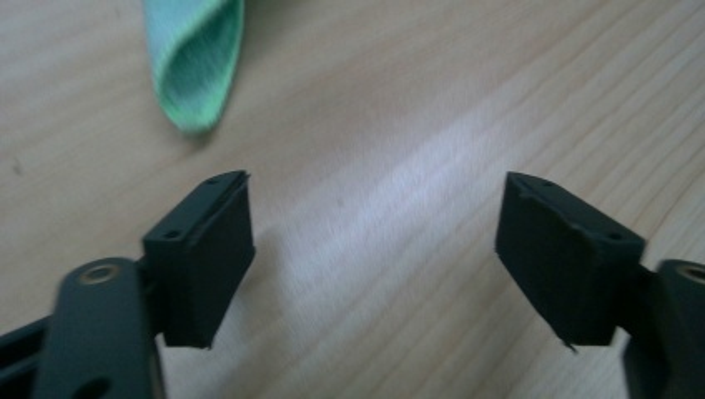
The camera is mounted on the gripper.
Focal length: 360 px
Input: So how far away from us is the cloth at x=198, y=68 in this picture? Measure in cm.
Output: 13.7
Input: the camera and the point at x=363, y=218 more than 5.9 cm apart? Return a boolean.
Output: True
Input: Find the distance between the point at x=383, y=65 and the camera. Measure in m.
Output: 0.148
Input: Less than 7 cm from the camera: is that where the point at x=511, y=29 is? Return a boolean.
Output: False
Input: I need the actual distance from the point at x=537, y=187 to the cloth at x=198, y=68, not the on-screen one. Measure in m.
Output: 0.124
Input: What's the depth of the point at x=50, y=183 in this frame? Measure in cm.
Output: 12.1
